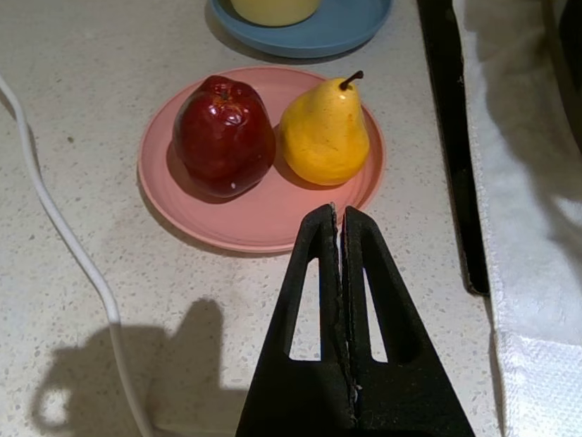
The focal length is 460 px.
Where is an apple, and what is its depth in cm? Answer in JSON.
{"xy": [223, 134], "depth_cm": 31.4}
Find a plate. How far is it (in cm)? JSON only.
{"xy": [253, 224], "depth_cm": 35.8}
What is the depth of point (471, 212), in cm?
36.7
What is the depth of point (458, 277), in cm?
33.8
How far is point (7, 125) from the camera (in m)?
0.416
